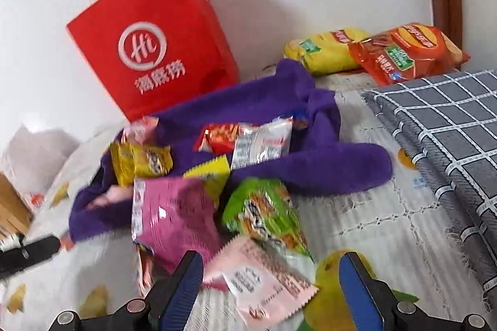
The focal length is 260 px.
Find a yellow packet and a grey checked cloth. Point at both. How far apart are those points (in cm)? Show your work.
Yellow packet: at (214, 171), depth: about 21.5 cm
Grey checked cloth: at (480, 136), depth: about 17.9 cm
Gap in the image plane: about 24.8 cm
Depth gap = 21.5 - 17.9 = 3.6 cm
Total distance = sqrt(gap in the image plane^2 + depth gap^2) = sqrt(24.8^2 + 3.6^2) = 25.1 cm
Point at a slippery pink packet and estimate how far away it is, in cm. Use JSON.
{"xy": [269, 292], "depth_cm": 16.3}
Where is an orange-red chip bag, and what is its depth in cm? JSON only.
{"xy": [411, 51], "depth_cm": 29.4}
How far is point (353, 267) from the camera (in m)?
0.098
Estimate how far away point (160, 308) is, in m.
0.071
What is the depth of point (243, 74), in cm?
49.9
